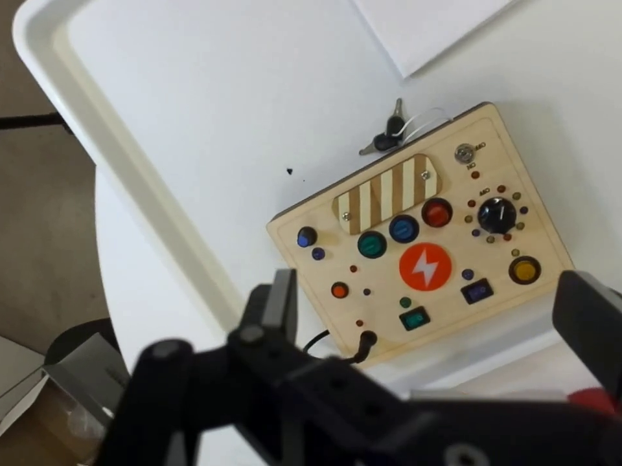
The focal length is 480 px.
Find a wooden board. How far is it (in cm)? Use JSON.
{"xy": [373, 309], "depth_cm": 38.9}
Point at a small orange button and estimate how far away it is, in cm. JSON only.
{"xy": [338, 288], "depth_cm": 38.6}
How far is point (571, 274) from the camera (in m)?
0.15
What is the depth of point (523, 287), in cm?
36.2
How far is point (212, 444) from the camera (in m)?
0.50
